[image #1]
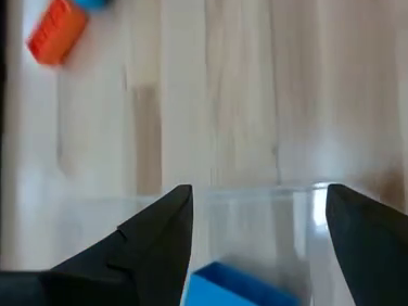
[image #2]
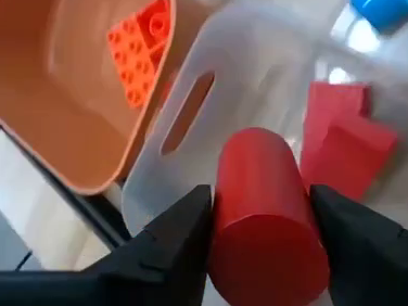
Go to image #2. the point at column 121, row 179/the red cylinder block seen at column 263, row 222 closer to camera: red cylinder block seen at column 263, row 222
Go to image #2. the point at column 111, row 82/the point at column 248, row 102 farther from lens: point at column 111, row 82
